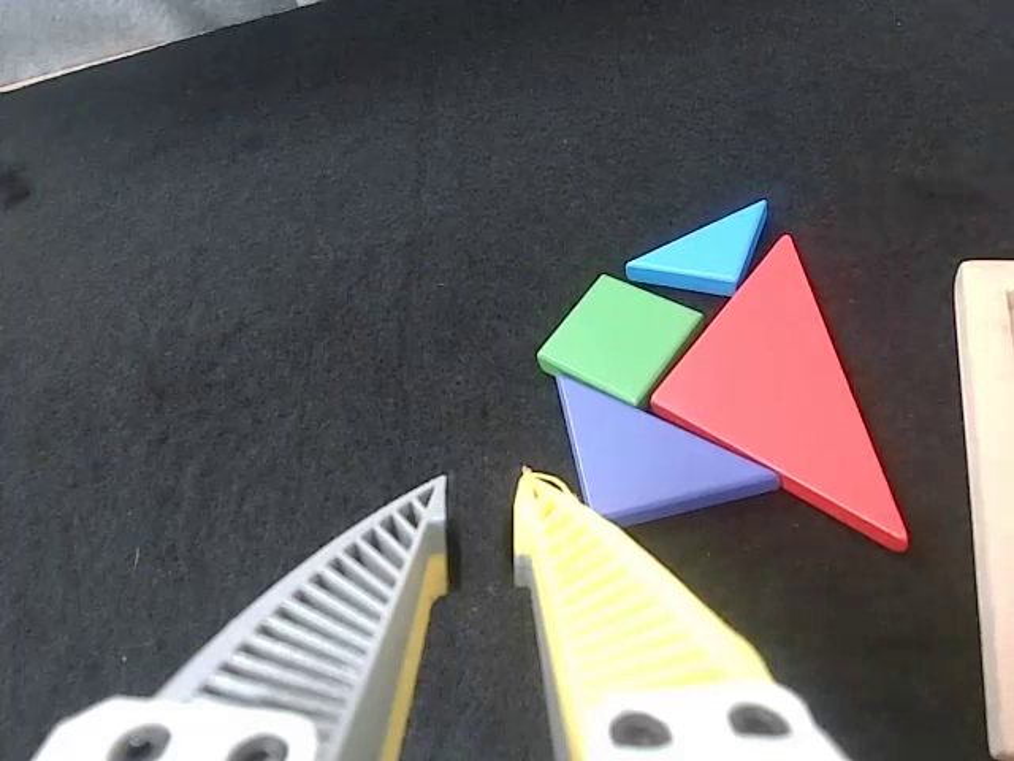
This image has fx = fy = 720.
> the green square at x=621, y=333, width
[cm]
3.4 cm
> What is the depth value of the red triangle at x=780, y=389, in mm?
188 mm
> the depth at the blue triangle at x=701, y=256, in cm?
21.9 cm
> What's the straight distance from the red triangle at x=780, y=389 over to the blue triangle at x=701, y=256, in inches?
2.0 in
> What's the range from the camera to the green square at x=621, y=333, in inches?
8.1 in
